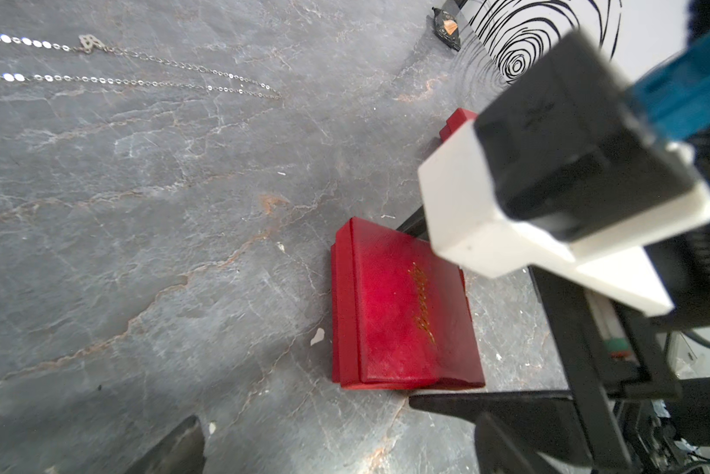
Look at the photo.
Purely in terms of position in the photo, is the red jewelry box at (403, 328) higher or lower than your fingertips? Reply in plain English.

The red jewelry box at (403, 328) is higher in the photo.

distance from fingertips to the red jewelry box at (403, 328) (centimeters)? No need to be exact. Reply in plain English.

The Euclidean distance from the gripper fingertips to the red jewelry box at (403, 328) is 7 cm.

